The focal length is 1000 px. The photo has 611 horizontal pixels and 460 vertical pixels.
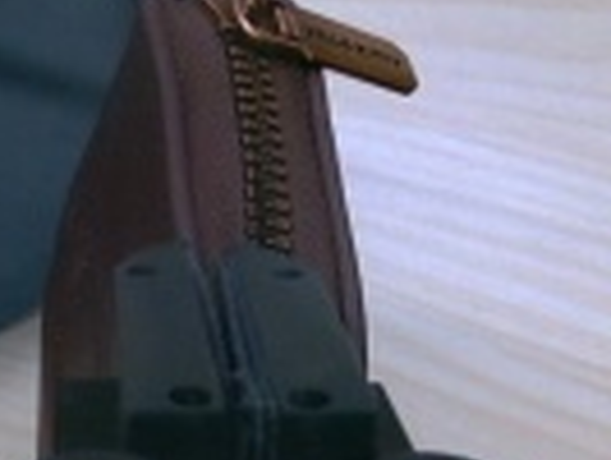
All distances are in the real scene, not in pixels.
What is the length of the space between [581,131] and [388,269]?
66mm

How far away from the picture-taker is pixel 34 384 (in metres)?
0.276

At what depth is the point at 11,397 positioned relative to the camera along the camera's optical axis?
0.276 m

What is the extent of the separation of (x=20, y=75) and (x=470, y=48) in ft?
0.421

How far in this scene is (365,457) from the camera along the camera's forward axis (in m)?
0.084

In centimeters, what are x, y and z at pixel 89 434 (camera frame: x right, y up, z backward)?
(-1.9, -1.8, -8.7)

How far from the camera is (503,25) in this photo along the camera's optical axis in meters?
0.299

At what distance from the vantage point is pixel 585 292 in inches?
11.63

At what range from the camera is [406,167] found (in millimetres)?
293

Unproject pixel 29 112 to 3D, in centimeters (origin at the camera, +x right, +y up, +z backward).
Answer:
(-8.0, 3.4, -28.1)

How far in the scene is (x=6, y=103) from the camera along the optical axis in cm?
28.1

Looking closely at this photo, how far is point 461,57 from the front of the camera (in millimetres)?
297

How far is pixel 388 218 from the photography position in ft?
0.957

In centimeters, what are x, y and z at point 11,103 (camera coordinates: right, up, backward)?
(-8.5, 3.7, -28.1)
